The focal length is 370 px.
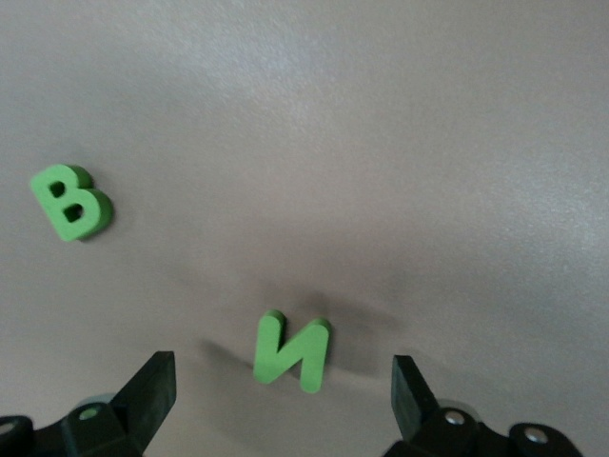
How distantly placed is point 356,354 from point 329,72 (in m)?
0.12

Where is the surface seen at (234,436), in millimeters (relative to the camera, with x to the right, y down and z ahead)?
(-35, 98, 176)

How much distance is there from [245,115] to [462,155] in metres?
0.09

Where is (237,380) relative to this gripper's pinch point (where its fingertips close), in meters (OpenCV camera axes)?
(-0.022, 0.006, 0.006)

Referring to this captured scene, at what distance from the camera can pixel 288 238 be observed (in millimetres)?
155

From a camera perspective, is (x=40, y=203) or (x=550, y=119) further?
(x=40, y=203)

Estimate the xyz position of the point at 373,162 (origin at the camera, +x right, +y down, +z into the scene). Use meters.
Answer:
(0.026, -0.028, 0.145)

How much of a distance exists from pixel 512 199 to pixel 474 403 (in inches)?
3.51

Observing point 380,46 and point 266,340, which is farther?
point 266,340

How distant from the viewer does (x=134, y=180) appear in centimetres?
15.8

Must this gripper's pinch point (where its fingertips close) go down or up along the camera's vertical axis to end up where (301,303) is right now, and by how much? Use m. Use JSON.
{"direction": "up", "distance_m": 0.032}

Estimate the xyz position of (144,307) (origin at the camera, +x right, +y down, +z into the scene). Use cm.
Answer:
(-7.5, 3.5, 16.8)

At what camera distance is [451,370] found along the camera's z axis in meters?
0.16

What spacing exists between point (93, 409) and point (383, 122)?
0.14 m

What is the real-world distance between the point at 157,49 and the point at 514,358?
194 mm

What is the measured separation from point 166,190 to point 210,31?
0.07 metres

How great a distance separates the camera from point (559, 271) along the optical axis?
0.476ft

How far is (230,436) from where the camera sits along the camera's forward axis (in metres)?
0.18

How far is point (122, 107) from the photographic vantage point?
0.15 m

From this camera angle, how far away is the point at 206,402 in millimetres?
174

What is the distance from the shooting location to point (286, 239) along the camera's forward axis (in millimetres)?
155

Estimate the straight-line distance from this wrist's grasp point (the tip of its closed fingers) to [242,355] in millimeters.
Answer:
21

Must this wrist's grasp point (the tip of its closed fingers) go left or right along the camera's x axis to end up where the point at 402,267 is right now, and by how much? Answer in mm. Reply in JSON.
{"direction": "right", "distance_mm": 49}

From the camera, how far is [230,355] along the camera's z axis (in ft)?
0.55
